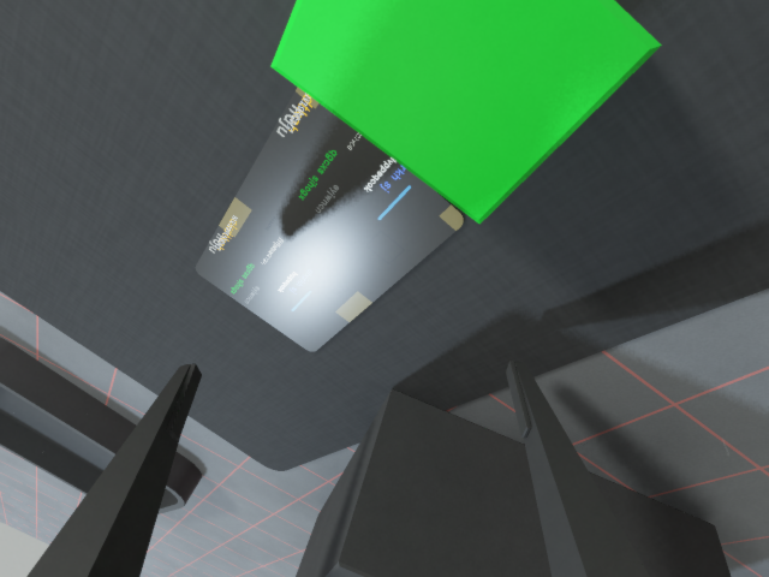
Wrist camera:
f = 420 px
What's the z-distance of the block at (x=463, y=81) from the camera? Depth: 6.6 cm.
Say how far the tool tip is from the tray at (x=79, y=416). Something like 20.6 cm.
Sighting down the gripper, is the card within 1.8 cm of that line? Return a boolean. false
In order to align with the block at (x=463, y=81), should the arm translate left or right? Right, no doubt.
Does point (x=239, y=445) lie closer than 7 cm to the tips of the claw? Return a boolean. false
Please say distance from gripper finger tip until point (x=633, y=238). My estimate: 8.3 cm.
